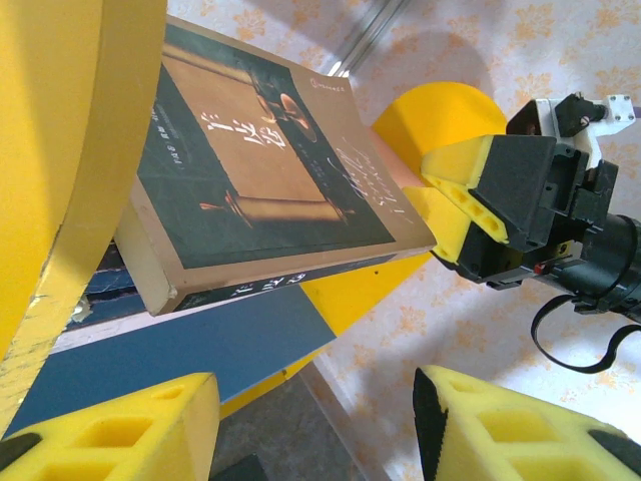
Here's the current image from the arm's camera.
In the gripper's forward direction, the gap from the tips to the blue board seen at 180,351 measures 10.7 in.
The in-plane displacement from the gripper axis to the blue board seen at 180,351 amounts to 6.2 in left and 9.1 in down.
